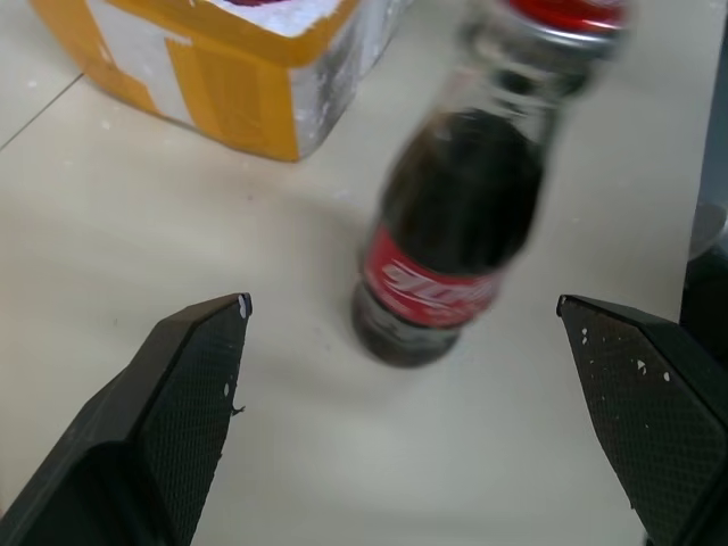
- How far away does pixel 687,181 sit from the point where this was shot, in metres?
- The camera is 0.300 metres from pixel 687,181.
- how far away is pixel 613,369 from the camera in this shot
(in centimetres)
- Looks like 8.1 centimetres.
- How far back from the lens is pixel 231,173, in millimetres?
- Close to 268 millimetres.
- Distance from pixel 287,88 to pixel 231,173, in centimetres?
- The distance is about 7.7 centimetres.
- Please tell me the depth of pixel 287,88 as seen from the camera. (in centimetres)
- 21.0 centimetres, roughly.
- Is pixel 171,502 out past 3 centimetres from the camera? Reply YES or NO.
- YES
